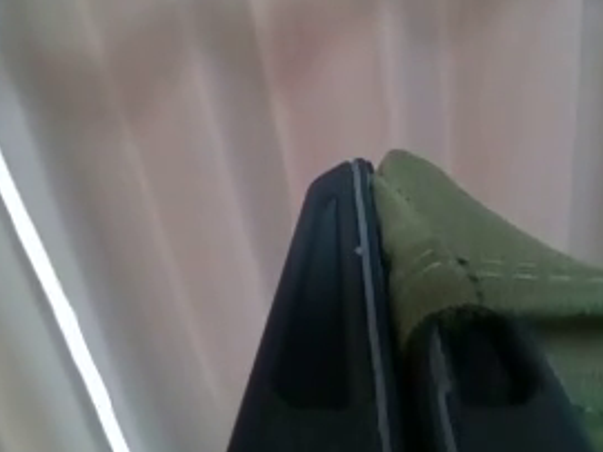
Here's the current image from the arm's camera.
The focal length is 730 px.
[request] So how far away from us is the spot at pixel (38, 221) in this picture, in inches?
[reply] 27.5 inches
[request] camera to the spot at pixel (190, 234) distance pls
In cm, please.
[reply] 76.8 centimeters
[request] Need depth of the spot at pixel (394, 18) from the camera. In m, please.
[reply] 0.719 meters
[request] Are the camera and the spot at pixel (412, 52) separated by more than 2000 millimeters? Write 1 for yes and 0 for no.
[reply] 0
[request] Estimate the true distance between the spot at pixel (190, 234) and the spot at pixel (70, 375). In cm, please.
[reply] 20.4 centimeters
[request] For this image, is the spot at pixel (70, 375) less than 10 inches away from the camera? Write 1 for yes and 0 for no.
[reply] 0
